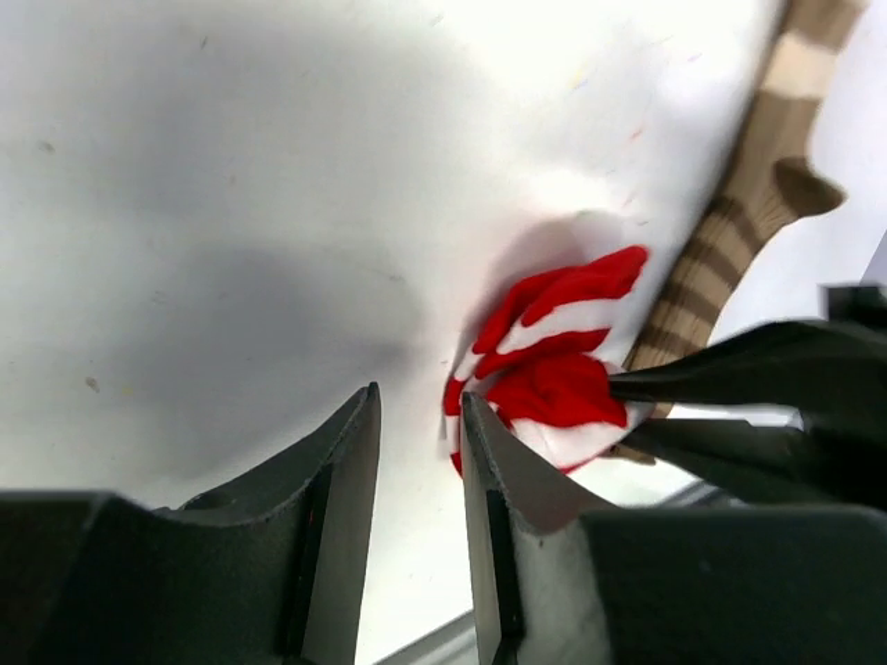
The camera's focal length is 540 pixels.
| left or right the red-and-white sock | Right |
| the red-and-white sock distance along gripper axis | 4 centimeters |
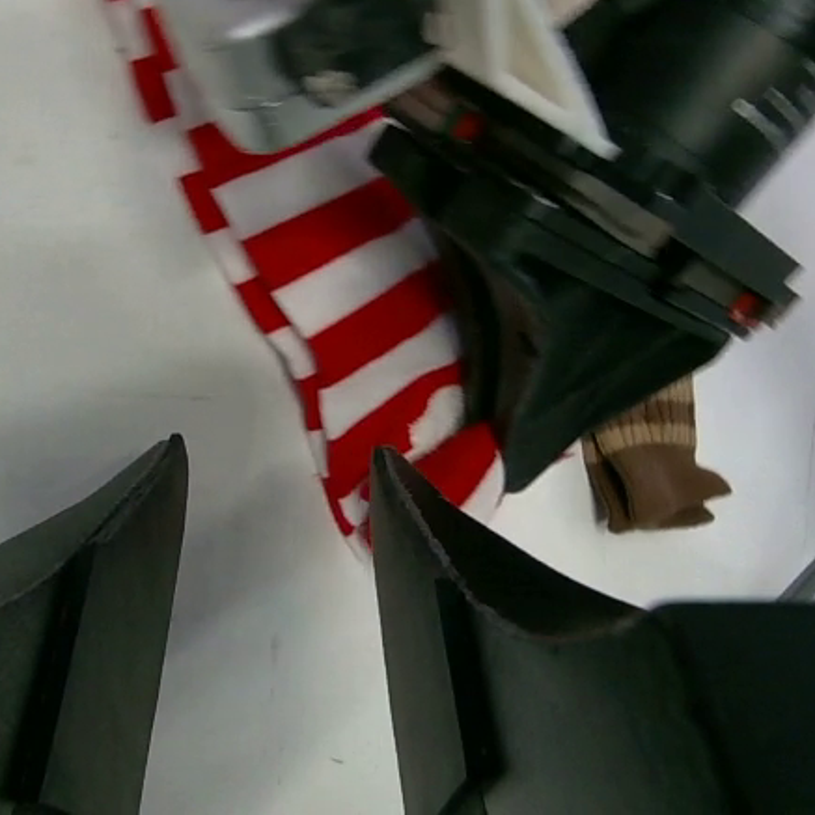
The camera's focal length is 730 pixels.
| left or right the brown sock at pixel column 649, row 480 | Right |
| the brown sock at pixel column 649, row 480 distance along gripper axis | 7 centimeters |
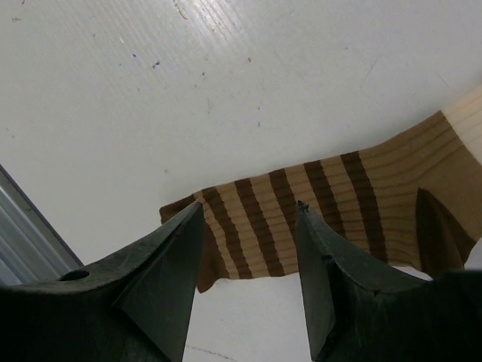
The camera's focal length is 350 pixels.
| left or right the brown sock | Right |
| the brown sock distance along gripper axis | 4 centimeters |
